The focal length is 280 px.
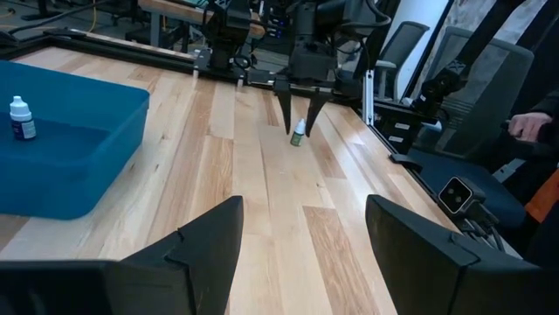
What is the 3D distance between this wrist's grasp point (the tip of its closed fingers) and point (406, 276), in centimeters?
4.2

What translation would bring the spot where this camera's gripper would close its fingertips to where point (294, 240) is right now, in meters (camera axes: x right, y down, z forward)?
(0.004, 0.067, 0.195)

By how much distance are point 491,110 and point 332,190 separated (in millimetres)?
1418

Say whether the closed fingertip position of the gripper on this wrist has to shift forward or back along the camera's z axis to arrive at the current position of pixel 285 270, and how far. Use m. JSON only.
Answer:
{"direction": "forward", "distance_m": 0.158}

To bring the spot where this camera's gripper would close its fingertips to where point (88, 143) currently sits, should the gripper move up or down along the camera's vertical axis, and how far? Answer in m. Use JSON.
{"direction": "up", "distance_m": 0.040}

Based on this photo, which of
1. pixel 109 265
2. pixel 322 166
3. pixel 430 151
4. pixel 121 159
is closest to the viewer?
pixel 109 265

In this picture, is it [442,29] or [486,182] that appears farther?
[442,29]

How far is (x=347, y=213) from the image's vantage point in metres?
0.369

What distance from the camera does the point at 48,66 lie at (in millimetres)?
515

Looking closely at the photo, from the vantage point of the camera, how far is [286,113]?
476mm

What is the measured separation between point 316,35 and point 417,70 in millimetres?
2810

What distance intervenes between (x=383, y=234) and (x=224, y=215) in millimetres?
51

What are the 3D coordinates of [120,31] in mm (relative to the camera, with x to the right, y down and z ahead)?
(-2115, -1691, 3698)

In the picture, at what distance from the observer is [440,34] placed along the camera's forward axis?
2656 millimetres

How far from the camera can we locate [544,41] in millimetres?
1568

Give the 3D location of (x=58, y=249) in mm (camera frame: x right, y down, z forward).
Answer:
(-181, 73, 228)

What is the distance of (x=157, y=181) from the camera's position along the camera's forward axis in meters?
0.328

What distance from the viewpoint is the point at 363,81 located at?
2.407 ft

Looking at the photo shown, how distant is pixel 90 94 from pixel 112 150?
5.64 inches

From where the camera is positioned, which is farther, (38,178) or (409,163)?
(409,163)

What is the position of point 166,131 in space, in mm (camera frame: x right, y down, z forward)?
(-174, -43, 428)

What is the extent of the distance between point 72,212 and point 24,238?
3.6cm

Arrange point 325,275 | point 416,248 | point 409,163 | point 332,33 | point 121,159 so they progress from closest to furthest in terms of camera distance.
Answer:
point 416,248 < point 325,275 < point 121,159 < point 332,33 < point 409,163

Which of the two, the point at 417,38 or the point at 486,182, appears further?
the point at 417,38

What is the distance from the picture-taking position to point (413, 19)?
2.877 m

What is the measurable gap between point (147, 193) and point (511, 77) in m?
1.671

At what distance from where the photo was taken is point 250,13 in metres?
0.631
